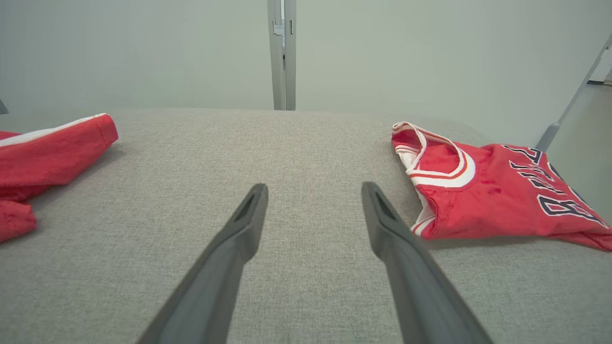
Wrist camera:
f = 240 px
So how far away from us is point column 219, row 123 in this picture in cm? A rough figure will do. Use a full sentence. From the lens, point column 219, row 123 is about 39 centimeters away.
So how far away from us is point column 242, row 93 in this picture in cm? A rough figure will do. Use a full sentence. From the lens, point column 242, row 93 is about 74 centimeters away.
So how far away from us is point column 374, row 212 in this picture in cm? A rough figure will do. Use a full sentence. From the lens, point column 374, row 212 is about 9 centimeters away.
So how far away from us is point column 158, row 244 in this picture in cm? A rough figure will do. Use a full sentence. From the lens, point column 158, row 244 is about 21 centimeters away.
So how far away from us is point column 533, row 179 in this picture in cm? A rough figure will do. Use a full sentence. From the lens, point column 533, row 179 is about 26 centimeters away.
